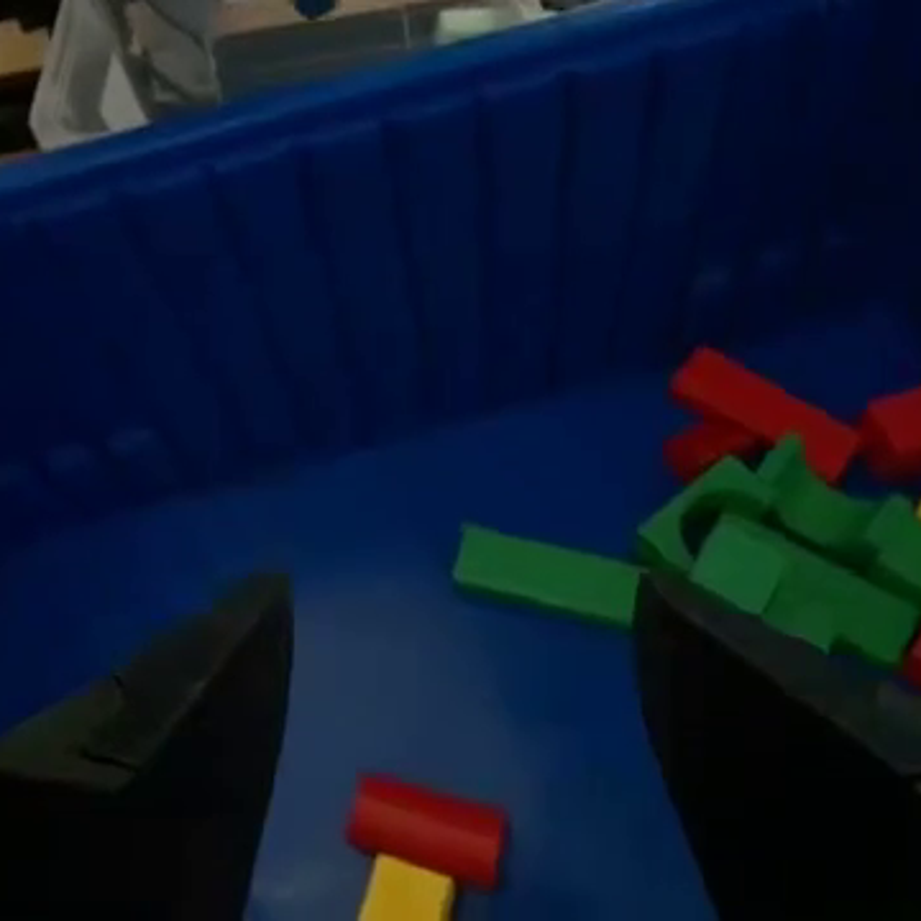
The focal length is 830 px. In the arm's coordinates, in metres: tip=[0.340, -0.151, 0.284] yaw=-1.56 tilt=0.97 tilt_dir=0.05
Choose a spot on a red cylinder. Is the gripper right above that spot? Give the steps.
Red cylinder: pixel (428, 827)
Spot straight below the gripper: (450, 885)
Error right in the picture ≈ -0.008 m
Error up in the picture ≈ 0.020 m
Picture right, in the arm's axes = (cos(yaw), sin(yaw)) = (cos(-1.56), sin(-1.56)) = (0.011, -1.000)
Picture up, in the arm's axes = (-sin(yaw), cos(yaw)) = (1.000, 0.011)
Move = error right × picture right + error up × picture up = -0.008 × (0.011, -1.000) + 0.020 × (1.000, 0.011) = (0.020, 0.008) m
Target = tip + move = (0.340, -0.151) + (0.020, 0.008) = (0.360, -0.143) m
Length of the move = √(0.020² + 0.008²) = 0.022 m
Lined up (within 0.02 m)? 0.022 ≥ 0.02, so no
